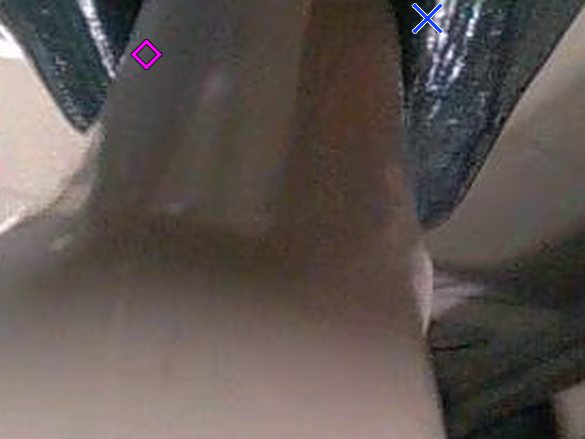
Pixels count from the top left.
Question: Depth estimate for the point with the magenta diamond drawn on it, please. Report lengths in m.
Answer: 0.060 metres

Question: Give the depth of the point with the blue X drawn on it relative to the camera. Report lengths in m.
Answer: 0.062 metres

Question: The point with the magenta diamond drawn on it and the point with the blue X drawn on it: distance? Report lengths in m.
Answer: 0.020 metres

